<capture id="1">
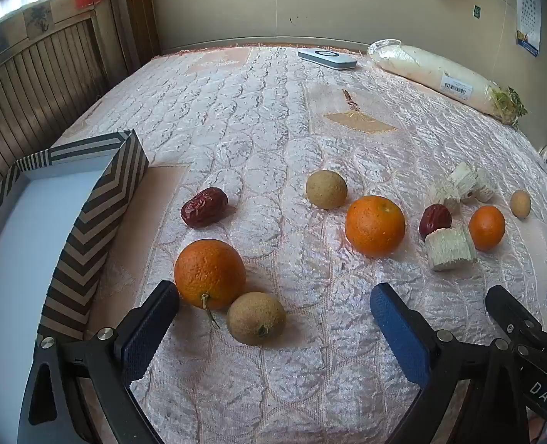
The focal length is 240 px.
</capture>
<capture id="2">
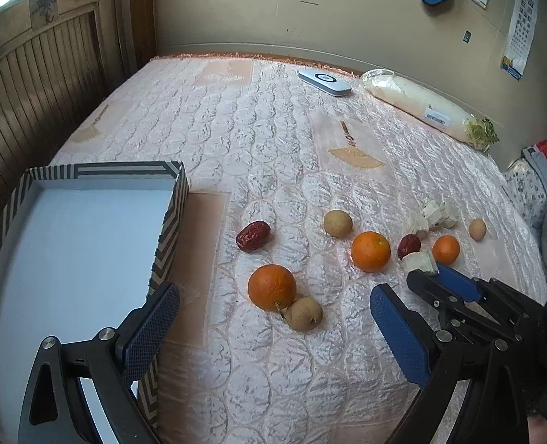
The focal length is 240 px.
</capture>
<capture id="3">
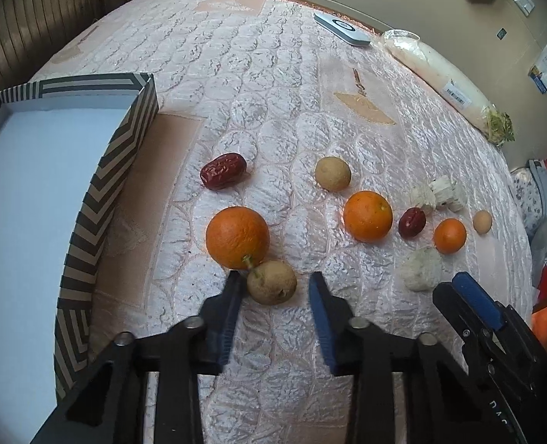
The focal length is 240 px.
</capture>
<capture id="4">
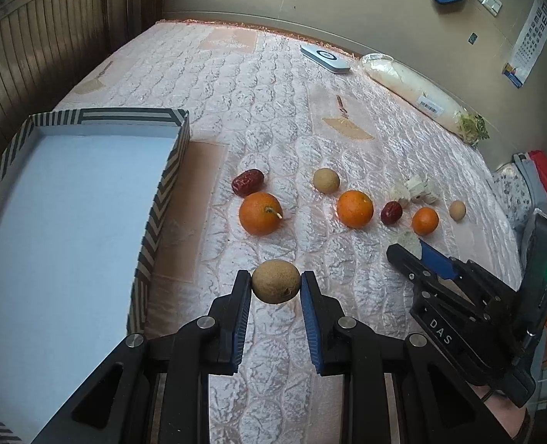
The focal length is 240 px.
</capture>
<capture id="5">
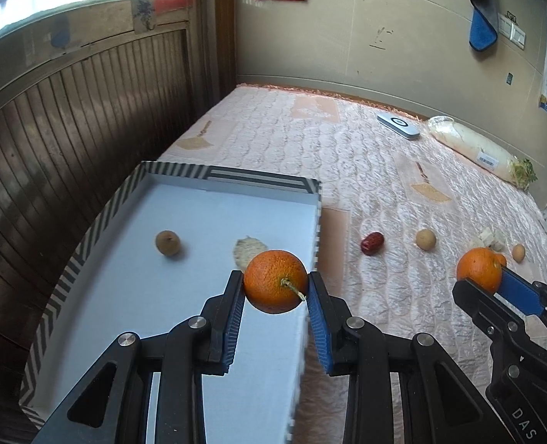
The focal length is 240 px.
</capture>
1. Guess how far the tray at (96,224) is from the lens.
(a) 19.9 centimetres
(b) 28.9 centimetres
a
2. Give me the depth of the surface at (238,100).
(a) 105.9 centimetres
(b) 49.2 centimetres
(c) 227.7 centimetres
b
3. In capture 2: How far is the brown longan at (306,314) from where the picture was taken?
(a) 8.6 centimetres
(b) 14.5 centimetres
b
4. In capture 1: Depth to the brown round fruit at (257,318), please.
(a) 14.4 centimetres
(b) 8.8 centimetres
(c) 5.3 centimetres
b
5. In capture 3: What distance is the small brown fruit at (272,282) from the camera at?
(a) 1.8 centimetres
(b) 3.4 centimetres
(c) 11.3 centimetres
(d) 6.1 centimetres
c
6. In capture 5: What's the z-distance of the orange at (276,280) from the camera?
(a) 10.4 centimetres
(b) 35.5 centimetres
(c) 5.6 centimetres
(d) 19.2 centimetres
a
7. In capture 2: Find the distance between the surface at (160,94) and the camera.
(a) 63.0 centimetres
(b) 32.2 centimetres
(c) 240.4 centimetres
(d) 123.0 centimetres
b
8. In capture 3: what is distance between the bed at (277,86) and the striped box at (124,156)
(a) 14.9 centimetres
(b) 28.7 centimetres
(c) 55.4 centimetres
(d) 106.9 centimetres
a
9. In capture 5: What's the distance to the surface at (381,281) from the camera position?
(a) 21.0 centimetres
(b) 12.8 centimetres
a
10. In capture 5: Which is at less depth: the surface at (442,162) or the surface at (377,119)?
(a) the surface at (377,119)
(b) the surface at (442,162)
b
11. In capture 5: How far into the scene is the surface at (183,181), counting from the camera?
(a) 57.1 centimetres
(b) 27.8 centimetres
b
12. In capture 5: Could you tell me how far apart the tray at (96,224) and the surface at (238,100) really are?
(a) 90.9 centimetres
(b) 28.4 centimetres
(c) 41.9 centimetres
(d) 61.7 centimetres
c
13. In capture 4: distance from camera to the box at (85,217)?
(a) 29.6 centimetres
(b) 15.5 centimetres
b
